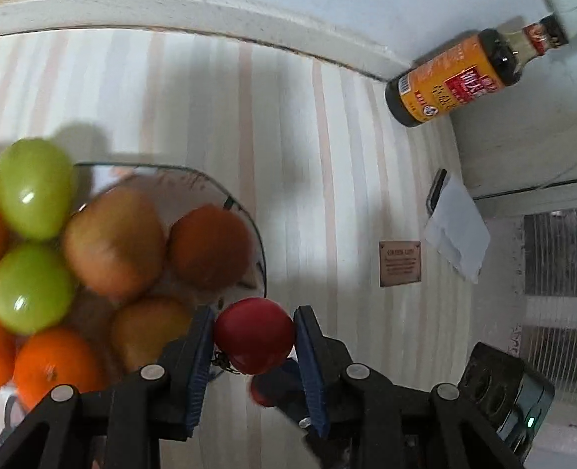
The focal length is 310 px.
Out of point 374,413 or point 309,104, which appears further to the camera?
point 309,104

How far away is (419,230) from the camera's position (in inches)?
14.06

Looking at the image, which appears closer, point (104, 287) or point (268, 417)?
point (104, 287)

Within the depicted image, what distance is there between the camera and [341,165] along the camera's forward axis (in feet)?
0.995

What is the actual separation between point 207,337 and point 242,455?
0.215 meters

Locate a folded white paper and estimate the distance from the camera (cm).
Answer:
(456, 235), 37.1 cm

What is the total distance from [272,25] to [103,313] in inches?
11.54

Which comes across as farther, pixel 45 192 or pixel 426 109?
pixel 426 109

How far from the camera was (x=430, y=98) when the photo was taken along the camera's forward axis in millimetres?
298

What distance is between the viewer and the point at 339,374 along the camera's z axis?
8.3 centimetres

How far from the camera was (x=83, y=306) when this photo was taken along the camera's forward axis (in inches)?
6.76

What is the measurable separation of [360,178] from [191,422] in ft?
0.944

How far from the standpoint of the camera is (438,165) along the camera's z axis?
39.2 centimetres

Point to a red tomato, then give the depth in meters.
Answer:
[254,334], 0.109 meters

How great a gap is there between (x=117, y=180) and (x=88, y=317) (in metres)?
0.098

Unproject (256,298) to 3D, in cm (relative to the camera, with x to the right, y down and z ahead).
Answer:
(-1.3, 2.6, 12.1)

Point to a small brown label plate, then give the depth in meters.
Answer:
(399, 263), 0.334 meters

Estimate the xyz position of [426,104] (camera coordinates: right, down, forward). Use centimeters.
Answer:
(16.5, -15.0, 30.9)

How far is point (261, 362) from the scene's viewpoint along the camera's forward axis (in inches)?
4.36

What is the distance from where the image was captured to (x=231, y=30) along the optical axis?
246 mm

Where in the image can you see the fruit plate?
[250, 224]

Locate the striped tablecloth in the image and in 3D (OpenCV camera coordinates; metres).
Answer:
(299, 174), at (0.011, -0.055, 0.278)

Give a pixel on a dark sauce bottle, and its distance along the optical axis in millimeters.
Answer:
(456, 82), 262 millimeters
